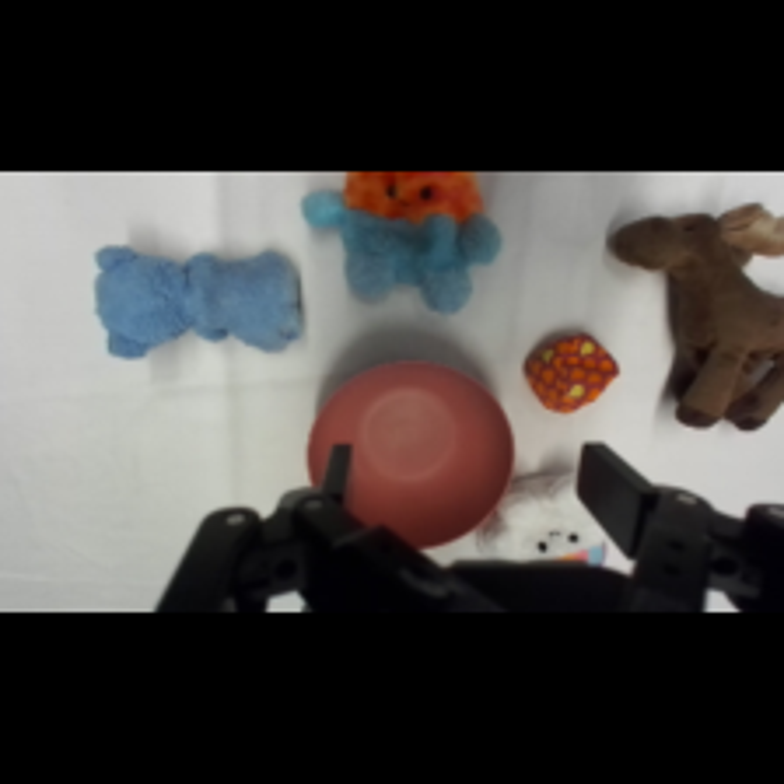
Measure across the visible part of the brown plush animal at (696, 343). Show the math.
Actual size ~ 17.1 cm
Opposite edges: (696, 215), (696, 425)
Size in pixels = 425 - 215 = 210 px
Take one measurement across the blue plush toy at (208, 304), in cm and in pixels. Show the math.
Actual size ~ 14.8 cm
Opposite edges: (99, 304), (299, 304)
Size in pixels = 299 - 99 = 200 px
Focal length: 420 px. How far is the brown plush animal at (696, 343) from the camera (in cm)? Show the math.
Distance = focal length * actual size / size in pixels = 420 * 17.1 / 210 = 34.2 cm
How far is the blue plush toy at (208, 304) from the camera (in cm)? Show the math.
Distance = focal length * actual size / size in pixels = 420 * 14.8 / 200 = 31.1 cm
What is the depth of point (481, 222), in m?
0.307
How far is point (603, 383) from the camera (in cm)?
35.5
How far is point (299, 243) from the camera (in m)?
0.368
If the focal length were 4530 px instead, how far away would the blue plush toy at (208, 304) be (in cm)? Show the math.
Distance = focal length * actual size / size in pixels = 4530 * 14.8 / 200 = 335.2 cm
